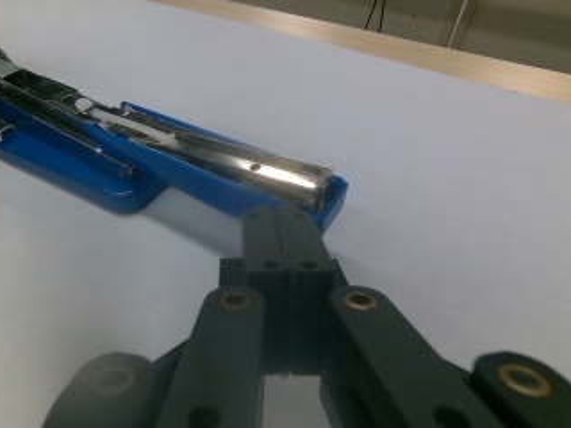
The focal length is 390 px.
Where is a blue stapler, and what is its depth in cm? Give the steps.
Position in the image: (115, 154)
Edge pixels: (123, 213), (159, 114)
Apparent size = sqrt((159 - 123)^2 + (213 - 114)^2) = 105 px
Actual size ≈ 4.7 cm
Depth = focal length * actual size / apparent size = 390 * 4.7 / 105 = 17.5 cm
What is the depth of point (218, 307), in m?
0.07
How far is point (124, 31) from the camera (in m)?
0.33
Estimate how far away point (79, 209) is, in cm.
17.9
